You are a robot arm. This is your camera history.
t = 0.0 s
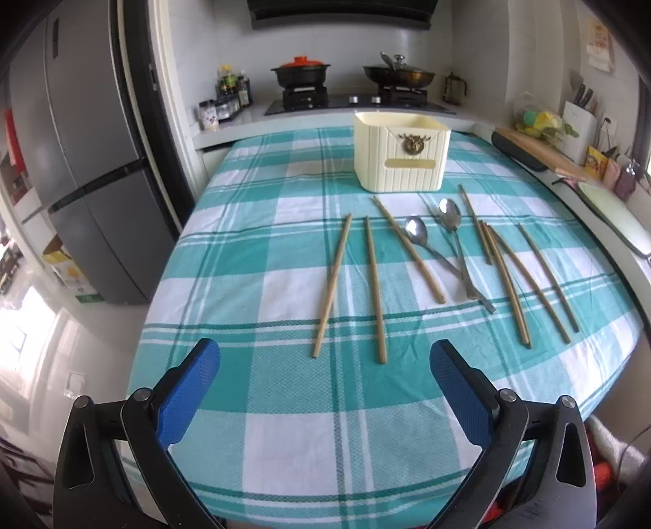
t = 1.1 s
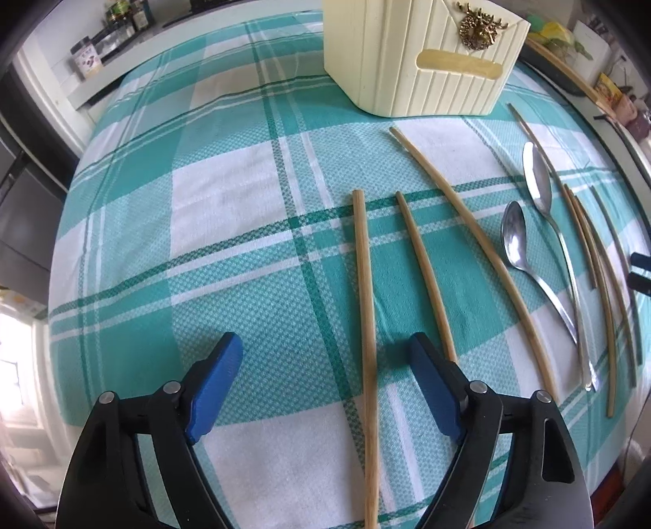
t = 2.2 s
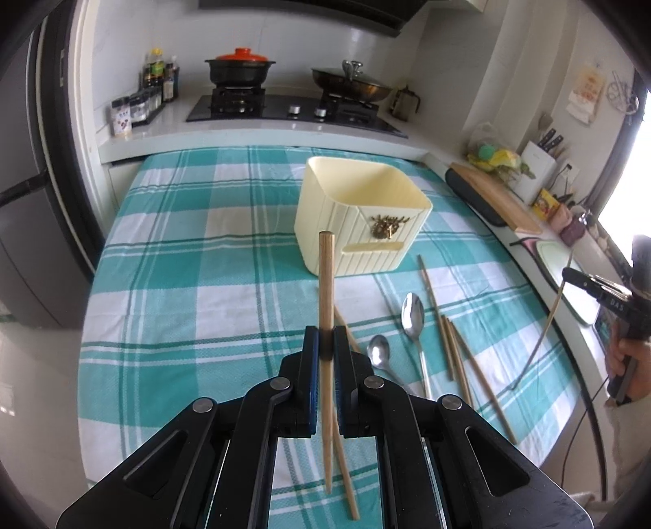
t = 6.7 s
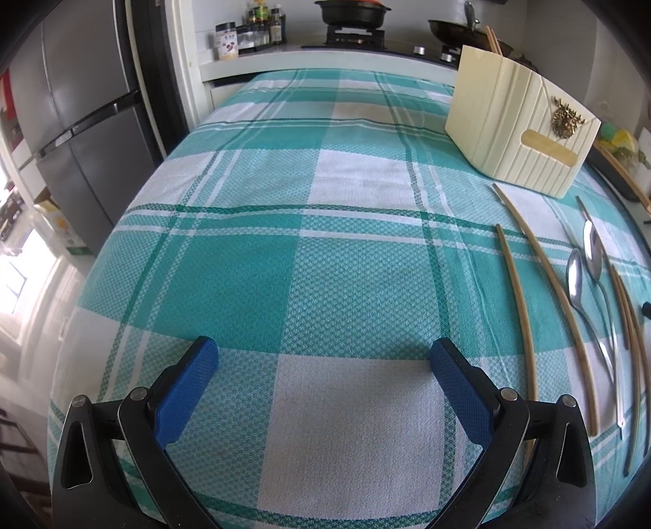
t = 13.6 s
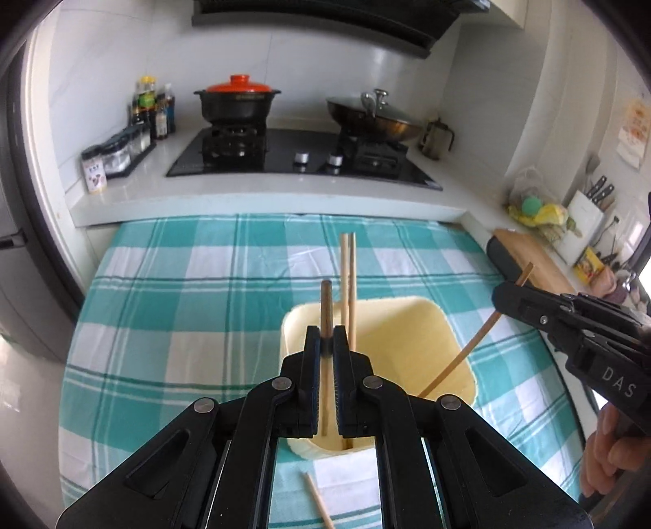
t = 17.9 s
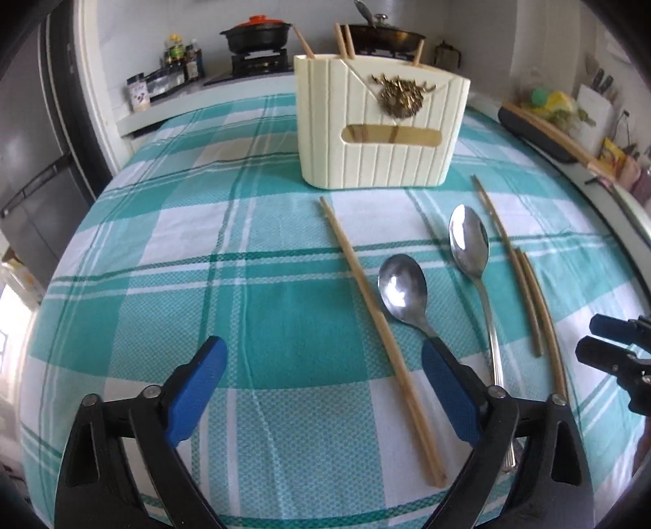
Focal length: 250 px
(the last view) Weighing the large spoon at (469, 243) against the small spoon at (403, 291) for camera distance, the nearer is the small spoon.
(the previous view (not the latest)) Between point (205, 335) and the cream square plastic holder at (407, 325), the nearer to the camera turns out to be the cream square plastic holder at (407, 325).
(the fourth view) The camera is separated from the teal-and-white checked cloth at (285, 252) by 14.1 centimetres.
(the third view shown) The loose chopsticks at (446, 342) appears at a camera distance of 32.1 centimetres.
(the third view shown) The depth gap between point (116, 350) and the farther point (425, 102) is 73.9 centimetres.
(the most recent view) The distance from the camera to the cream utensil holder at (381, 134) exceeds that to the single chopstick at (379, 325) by 4.9 centimetres.
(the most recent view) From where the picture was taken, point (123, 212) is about 22.8 centimetres away.
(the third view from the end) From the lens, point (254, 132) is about 24.0 centimetres away.
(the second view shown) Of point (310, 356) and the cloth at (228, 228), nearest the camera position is point (310, 356).
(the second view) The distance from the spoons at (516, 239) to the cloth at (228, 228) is 17.6 centimetres.
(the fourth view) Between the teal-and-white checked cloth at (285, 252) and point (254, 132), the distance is 17.9 centimetres.
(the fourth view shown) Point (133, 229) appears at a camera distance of 15.5 centimetres.
